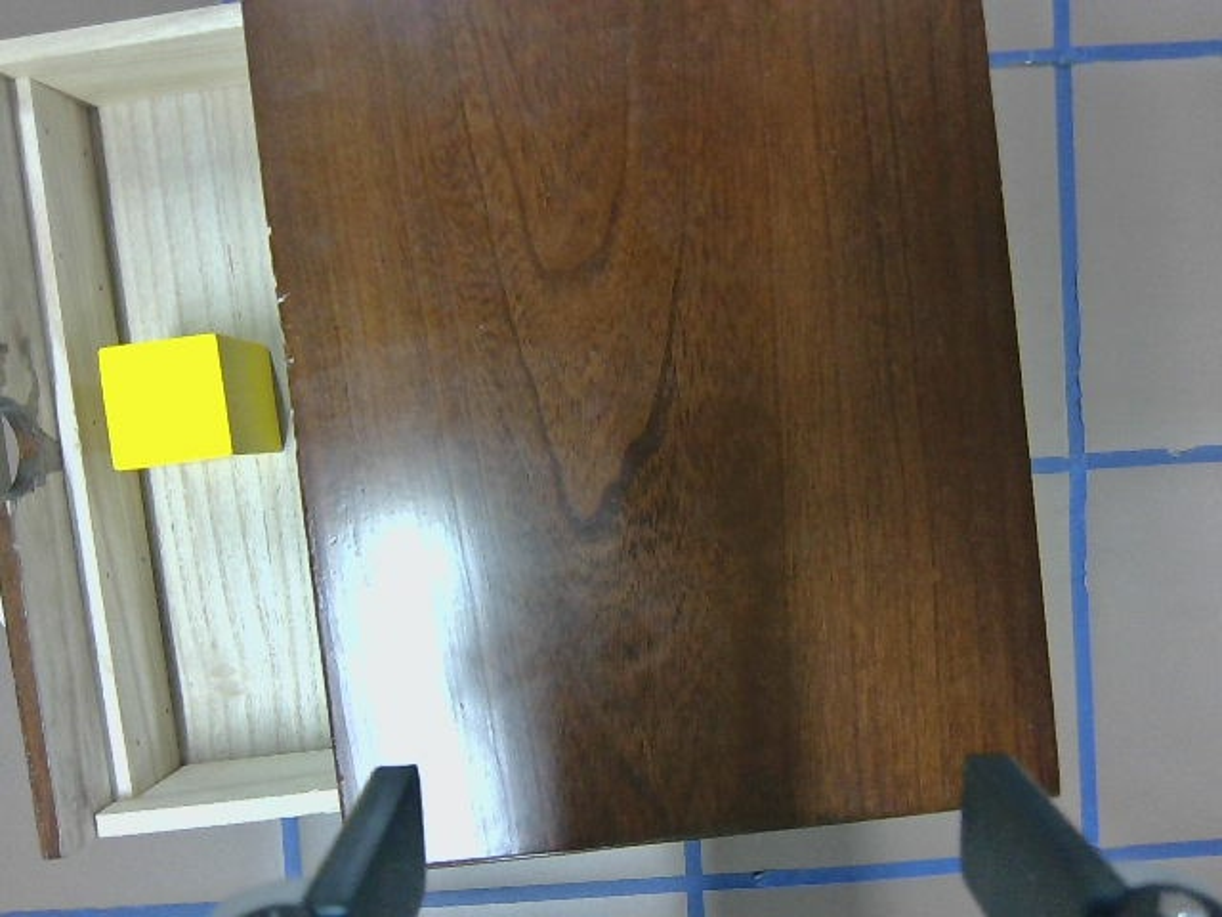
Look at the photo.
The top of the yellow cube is 182 mm above the floor.
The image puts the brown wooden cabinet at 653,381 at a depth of 311 mm.
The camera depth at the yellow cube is 349 mm.
